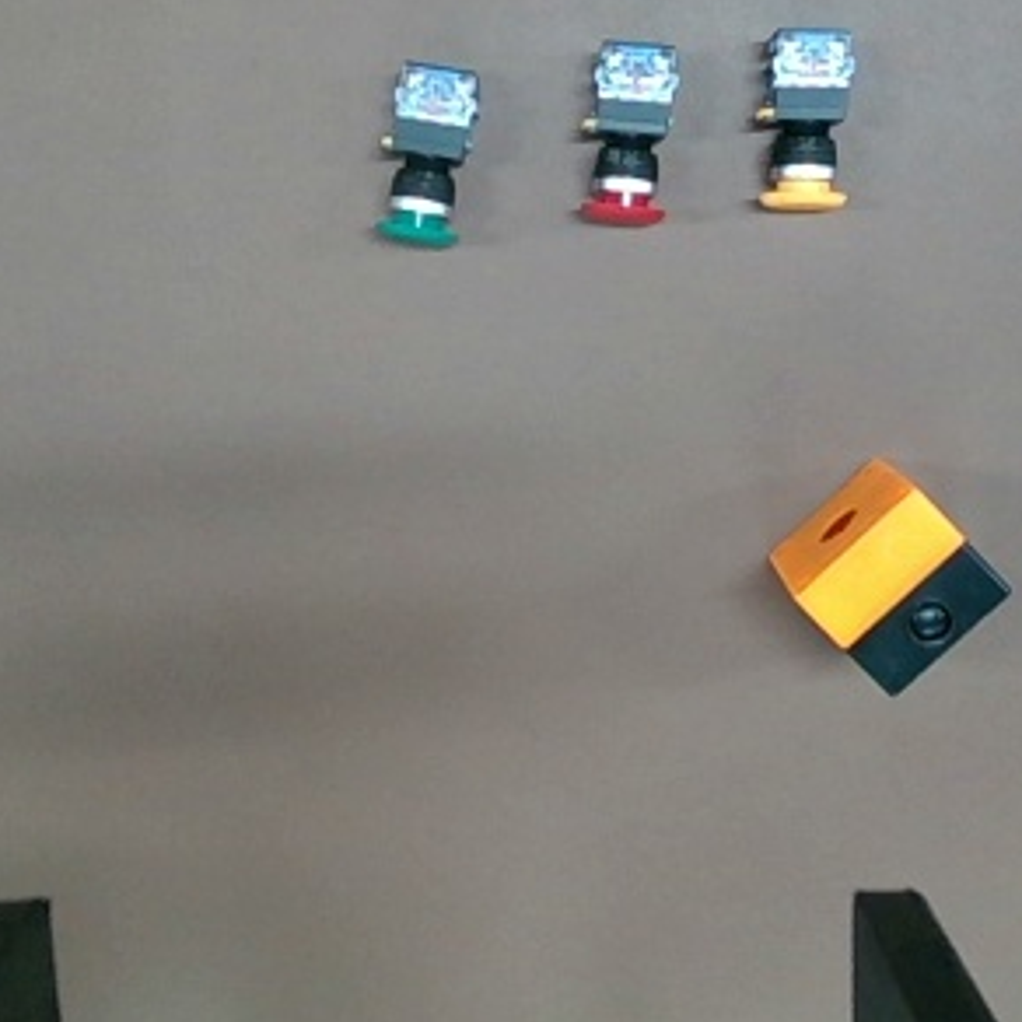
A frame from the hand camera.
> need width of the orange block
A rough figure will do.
Roughly 7 cm.
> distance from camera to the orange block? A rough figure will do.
Roughly 58 cm.
